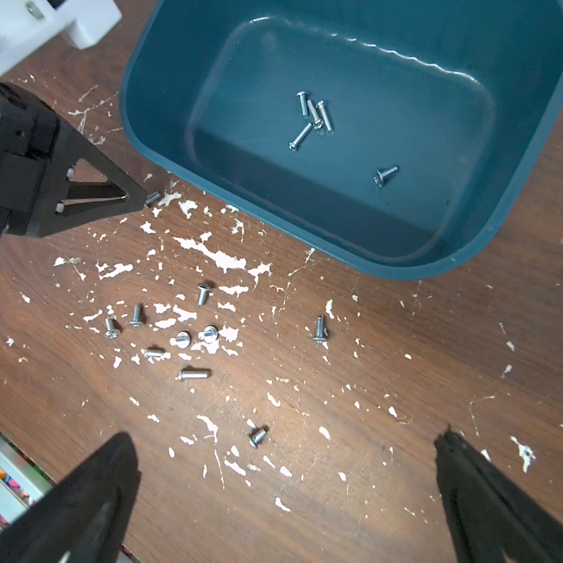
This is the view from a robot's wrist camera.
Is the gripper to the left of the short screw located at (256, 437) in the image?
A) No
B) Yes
A
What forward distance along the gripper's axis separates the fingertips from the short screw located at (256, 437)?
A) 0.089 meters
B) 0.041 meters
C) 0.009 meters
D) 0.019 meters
A
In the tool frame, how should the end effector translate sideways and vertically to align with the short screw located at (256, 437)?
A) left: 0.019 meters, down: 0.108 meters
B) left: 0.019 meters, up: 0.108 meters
A
